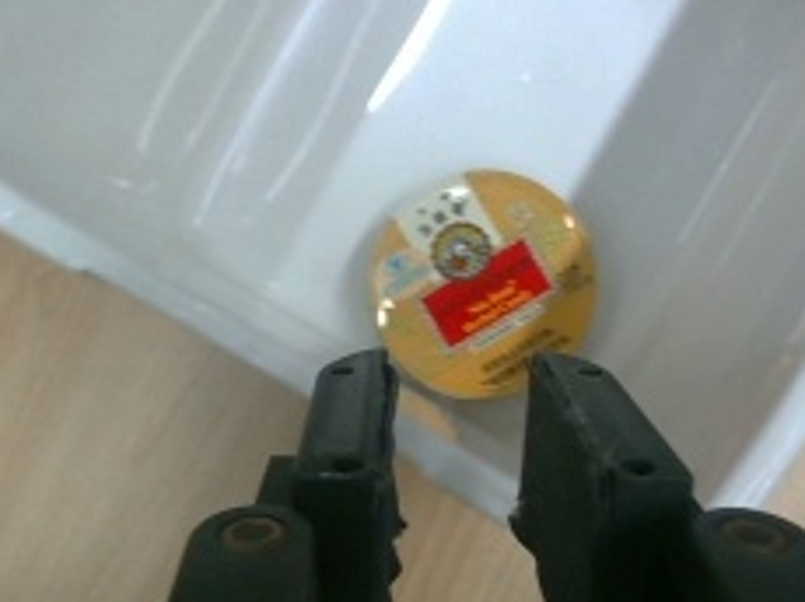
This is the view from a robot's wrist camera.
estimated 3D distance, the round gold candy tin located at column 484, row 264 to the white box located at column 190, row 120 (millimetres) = 111
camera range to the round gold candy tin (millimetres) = 225
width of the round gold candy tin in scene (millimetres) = 65
